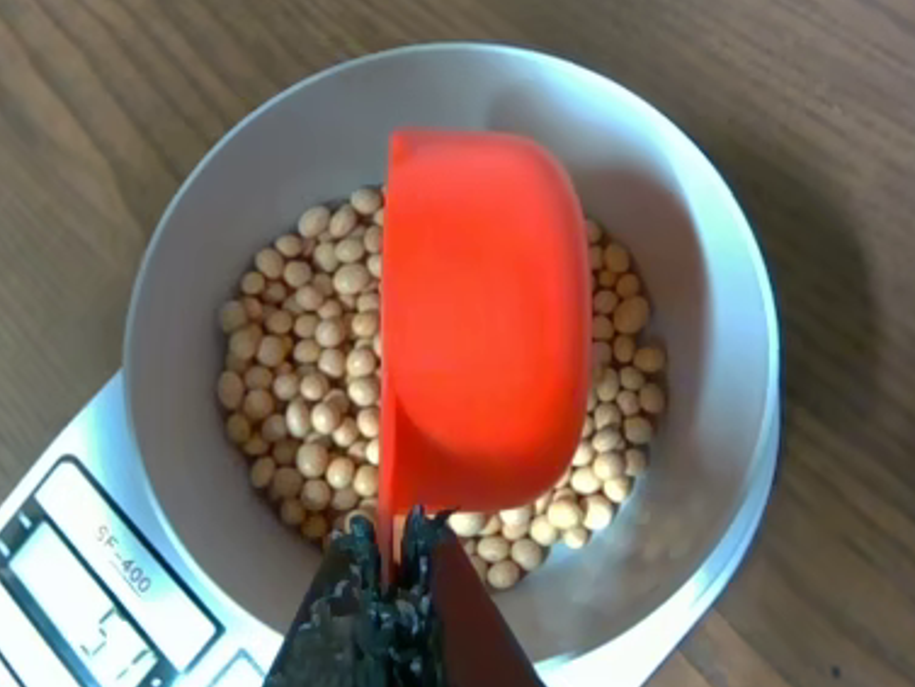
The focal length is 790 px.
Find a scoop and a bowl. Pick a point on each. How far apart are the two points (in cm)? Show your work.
Scoop: at (484, 285), depth ≈ 10.8 cm
Bowl: at (299, 154), depth ≈ 17.2 cm
Gap in the image plane ≈ 4.4 cm
Depth gap = 17.2 − 10.8 = 6.4 cm
Straight-line distance = √(gap in the image plane² + depth gap²) = √(4.4² + 6.4²) = 7.8 cm
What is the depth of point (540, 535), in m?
0.167
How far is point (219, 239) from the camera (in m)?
0.173
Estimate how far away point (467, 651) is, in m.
0.063
